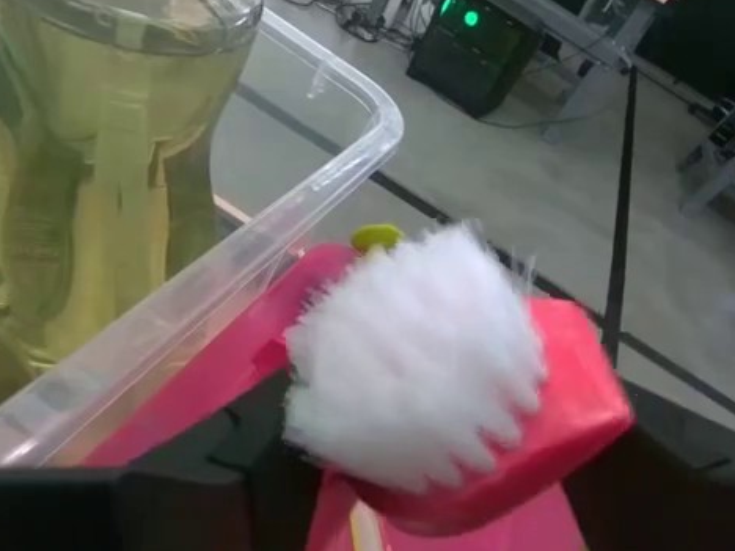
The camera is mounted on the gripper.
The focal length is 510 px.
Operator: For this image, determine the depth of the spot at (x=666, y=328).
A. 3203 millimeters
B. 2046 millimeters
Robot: B. 2046 millimeters
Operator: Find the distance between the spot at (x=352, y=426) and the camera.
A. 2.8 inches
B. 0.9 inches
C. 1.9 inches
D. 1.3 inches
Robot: A. 2.8 inches
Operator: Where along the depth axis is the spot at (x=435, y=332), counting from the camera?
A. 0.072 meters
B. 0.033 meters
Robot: A. 0.072 meters
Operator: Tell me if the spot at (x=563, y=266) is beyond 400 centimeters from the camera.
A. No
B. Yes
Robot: A. No
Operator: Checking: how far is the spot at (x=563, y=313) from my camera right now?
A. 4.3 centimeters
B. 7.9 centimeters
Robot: B. 7.9 centimeters
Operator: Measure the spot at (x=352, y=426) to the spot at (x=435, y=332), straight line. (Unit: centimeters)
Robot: 1.7 centimeters.
